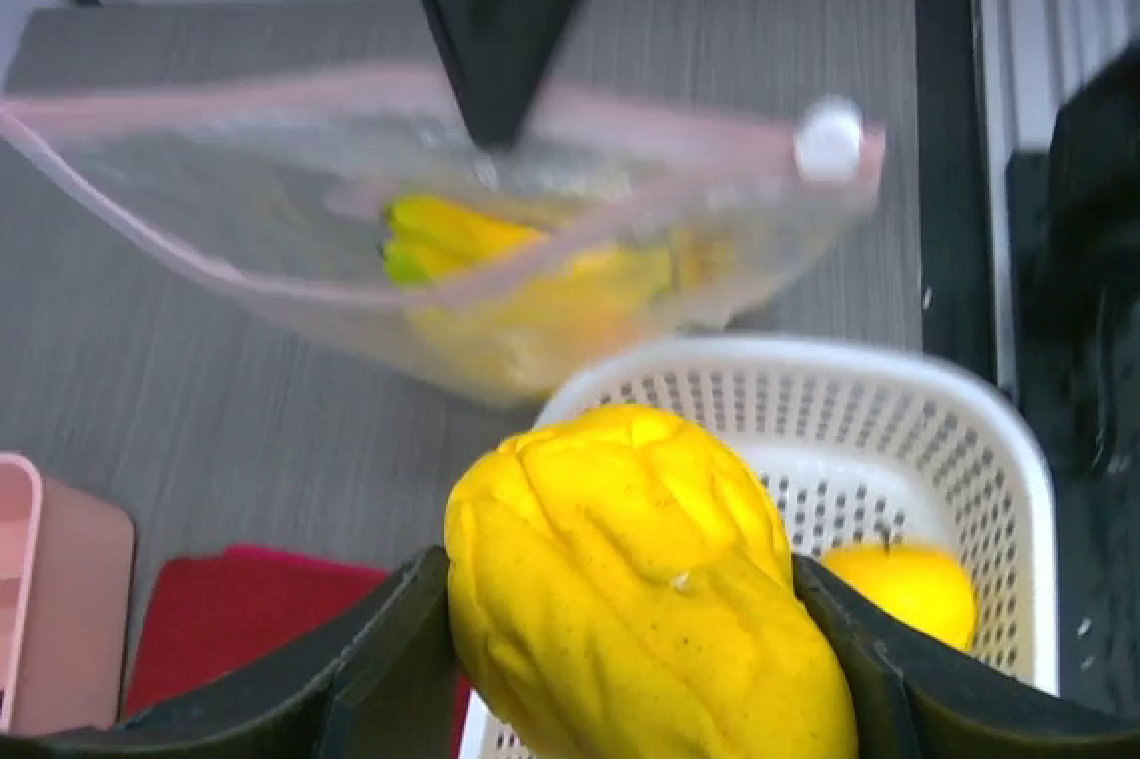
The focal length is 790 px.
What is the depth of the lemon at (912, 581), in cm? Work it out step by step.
Real size ≈ 6.2 cm
Endpoints: (849, 546), (974, 615)
Size in pixels = √((974 − 849)² + (615 − 546)²) = 143 px
Depth = focal length × real size / size in pixels = 790 × 6.2 / 143 = 34.3 cm
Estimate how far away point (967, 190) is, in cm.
49.4
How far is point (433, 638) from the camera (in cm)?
11.2
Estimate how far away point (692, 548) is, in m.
0.111
